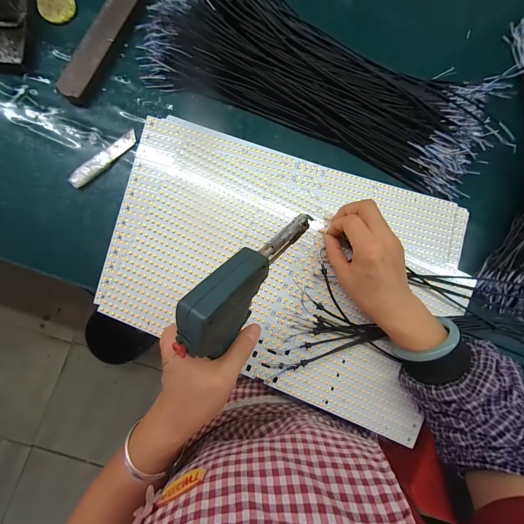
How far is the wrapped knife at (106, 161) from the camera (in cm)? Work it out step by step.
Edge pixels: (70, 184), (135, 136)
True size parallel to the image plane ≈ 10.7 cm
Apparent size = √((135 − 70)² + (184 − 136)²) = 81 px
Focal length ≈ 260 px
Distance = focal length × true size ÷ apparent size = 260 × 10.7 ÷ 81 = 34.3 cm
